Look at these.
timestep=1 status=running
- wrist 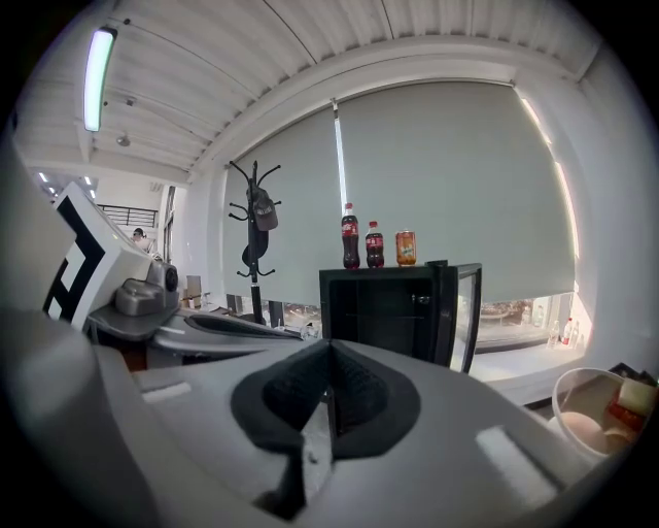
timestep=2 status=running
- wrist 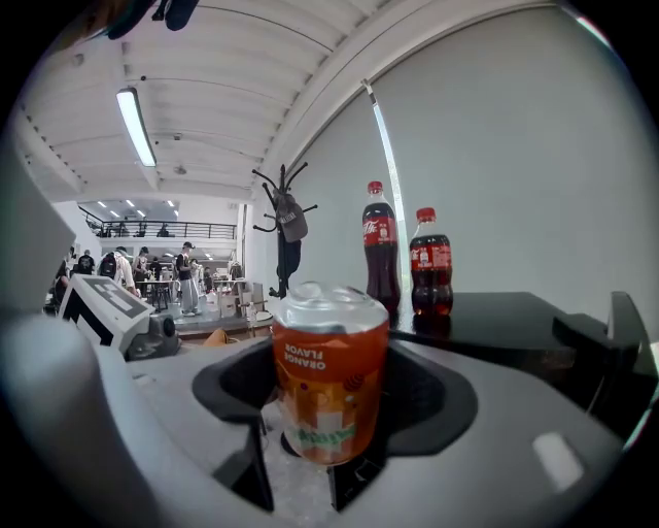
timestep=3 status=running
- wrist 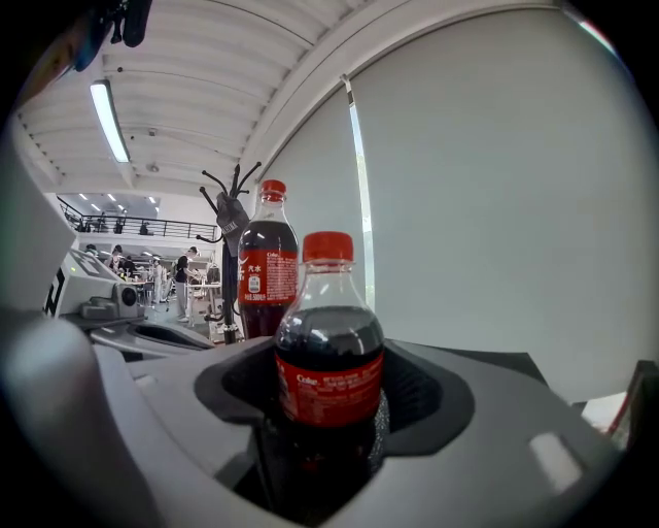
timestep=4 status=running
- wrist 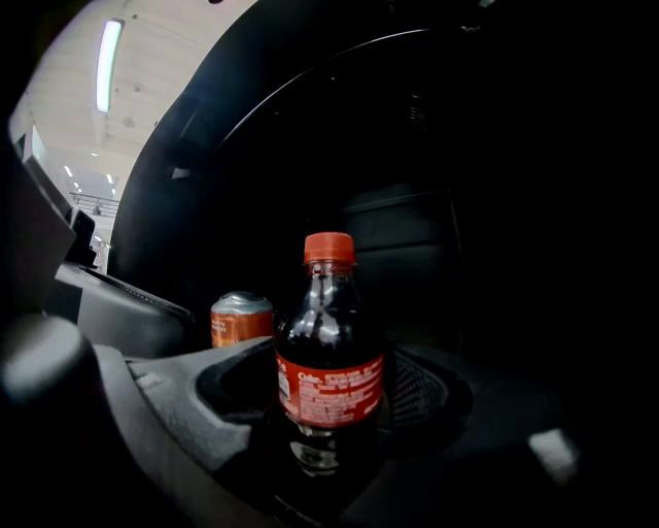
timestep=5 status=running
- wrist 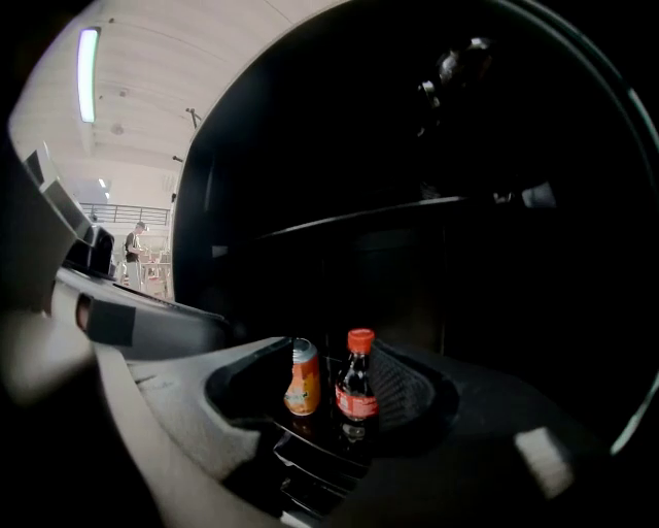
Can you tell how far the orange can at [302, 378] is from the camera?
18.8cm.
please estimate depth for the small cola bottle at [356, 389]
Estimated at 13.8cm.
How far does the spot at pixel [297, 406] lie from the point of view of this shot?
It's 19.2cm away.
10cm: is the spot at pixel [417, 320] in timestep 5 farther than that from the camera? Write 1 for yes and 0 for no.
1
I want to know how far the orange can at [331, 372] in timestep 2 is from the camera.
5.5cm, roughly.
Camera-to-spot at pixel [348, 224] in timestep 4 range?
29.2cm, roughly.
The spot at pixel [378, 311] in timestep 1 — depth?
Around 74.3cm.
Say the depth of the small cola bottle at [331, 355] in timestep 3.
That's 7.2cm.
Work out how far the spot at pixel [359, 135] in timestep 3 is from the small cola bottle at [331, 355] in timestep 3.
They're about 93.4cm apart.
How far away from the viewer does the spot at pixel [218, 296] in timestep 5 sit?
The spot at pixel [218, 296] in timestep 5 sits about 18.7cm away.
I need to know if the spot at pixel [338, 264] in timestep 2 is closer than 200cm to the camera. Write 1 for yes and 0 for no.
1
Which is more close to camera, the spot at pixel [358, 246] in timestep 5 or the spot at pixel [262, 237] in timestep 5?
The spot at pixel [262, 237] in timestep 5, I think.
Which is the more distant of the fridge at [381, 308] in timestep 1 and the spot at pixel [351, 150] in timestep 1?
The spot at pixel [351, 150] in timestep 1, I'd say.
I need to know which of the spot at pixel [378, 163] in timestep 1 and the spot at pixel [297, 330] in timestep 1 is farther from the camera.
The farther one is the spot at pixel [297, 330] in timestep 1.
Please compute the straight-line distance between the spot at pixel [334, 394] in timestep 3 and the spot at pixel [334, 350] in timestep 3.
Best guess: 2.6cm.
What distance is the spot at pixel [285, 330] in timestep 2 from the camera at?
Approximately 6.2cm.
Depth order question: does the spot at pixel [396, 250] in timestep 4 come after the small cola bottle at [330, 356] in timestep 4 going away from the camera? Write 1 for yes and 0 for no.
1
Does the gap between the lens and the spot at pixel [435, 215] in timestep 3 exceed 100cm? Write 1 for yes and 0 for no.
0
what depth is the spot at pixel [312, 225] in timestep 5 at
That's 13.3cm.
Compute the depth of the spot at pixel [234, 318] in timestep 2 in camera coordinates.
276.7cm, roughly.
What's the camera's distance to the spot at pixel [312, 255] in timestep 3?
I'd estimate 9.6cm.
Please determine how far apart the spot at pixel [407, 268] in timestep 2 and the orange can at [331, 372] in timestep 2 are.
About 75.1cm apart.
